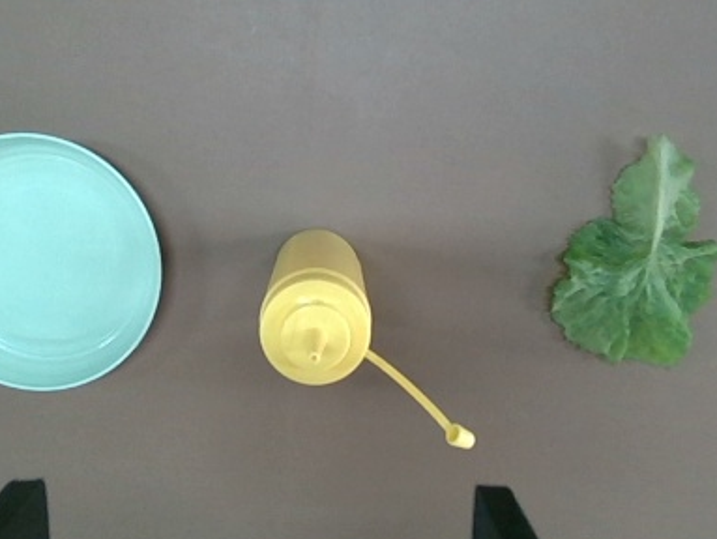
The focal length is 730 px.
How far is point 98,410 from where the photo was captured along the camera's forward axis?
1.908ft

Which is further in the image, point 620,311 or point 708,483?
point 708,483

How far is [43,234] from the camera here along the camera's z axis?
542 mm

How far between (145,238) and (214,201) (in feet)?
0.194

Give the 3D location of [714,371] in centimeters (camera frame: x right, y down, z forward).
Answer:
(27.7, 7.9, 58.2)

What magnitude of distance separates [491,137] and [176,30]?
245 mm

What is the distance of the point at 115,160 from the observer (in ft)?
1.766

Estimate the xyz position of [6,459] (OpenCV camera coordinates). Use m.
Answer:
(-0.293, 0.158, 0.590)

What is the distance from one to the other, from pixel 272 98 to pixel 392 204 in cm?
12.0

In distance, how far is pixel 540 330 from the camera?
57.3cm

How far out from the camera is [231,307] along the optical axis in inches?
22.22

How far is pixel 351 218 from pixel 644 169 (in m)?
0.218

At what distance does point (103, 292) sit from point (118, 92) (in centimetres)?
15.4

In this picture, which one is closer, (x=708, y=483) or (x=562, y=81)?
(x=562, y=81)

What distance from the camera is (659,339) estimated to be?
1.836 ft

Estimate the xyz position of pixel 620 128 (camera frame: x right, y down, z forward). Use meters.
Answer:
(0.193, -0.105, 0.540)

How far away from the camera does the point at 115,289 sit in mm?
551

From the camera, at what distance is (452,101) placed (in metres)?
0.534

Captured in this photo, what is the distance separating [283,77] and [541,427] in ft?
1.115

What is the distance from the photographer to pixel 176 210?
547mm
